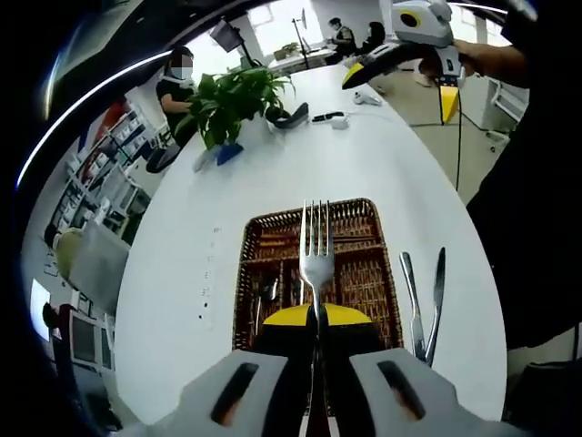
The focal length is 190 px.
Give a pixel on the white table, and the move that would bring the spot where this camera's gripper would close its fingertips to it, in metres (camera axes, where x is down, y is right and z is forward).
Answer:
(273,183), offset (-0.158, -0.093, 0.382)

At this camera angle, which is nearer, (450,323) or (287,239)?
(450,323)

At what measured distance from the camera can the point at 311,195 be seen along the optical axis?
1.461ft

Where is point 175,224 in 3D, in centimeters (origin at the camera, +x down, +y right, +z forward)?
(0.5, -45.7, 54.5)

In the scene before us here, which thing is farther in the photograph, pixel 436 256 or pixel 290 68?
pixel 290 68

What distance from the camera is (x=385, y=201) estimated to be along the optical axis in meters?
0.381

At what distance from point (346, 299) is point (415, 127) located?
6.508ft

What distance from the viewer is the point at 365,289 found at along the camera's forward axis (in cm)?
29.3

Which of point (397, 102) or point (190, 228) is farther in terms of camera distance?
point (397, 102)

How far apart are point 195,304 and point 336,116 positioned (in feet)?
2.394

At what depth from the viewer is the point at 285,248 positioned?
37.3cm

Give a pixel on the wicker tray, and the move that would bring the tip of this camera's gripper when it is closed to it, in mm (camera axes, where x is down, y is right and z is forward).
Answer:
(363, 273), offset (35, 96, 184)

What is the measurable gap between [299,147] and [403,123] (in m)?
0.366

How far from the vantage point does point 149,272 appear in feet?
1.508

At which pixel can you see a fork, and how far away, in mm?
(315, 258), 143 mm

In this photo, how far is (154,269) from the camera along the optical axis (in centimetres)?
46.2

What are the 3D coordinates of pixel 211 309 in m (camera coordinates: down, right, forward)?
(0.185, -0.209, 0.344)

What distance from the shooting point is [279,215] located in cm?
37.5

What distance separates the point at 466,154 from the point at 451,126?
1.710ft

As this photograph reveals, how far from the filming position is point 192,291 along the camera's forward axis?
379 millimetres
